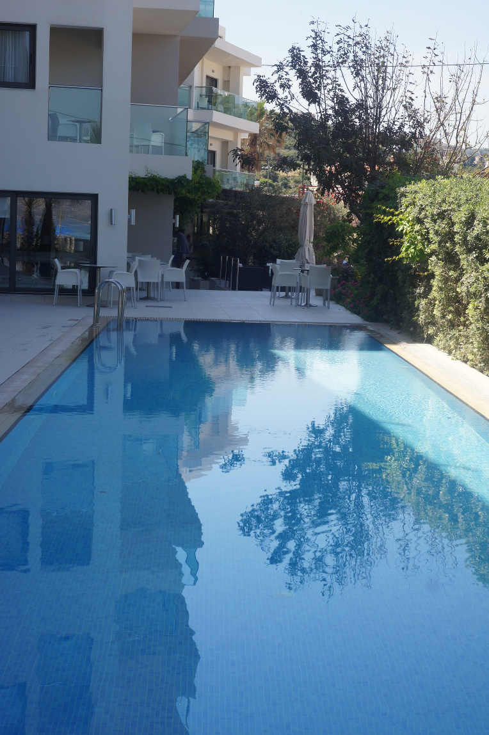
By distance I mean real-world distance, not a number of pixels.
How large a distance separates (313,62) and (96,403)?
550 inches

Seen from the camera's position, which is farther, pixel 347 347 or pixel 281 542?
pixel 347 347

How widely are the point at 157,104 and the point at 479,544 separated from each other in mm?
16714

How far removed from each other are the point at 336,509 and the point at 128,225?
14811mm

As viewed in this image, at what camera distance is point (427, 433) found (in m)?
6.41

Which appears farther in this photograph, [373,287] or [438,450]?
[373,287]

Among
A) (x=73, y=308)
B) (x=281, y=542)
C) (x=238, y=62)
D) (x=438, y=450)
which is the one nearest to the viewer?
(x=281, y=542)

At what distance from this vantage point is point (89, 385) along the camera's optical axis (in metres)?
7.61

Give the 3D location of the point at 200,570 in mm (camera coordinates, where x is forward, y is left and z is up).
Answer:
(3691, 242, -1123)

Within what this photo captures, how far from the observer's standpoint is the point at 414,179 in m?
12.0

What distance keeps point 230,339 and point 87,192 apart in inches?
189

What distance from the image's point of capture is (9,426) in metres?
5.84

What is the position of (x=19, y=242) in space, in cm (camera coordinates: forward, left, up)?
(1359, 458, 253)

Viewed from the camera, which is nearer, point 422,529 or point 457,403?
point 422,529

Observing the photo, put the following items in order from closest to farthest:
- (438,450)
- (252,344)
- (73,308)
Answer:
1. (438,450)
2. (252,344)
3. (73,308)

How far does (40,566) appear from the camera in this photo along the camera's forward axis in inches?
143

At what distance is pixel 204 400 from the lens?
7191 mm

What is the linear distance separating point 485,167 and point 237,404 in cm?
1429

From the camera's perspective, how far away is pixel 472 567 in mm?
3887

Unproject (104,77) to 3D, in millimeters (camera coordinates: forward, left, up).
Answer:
(13023, 2726, 5646)

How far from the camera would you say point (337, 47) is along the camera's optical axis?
57.1ft

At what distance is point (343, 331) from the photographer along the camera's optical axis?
12281mm

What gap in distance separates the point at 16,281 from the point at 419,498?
11049 mm
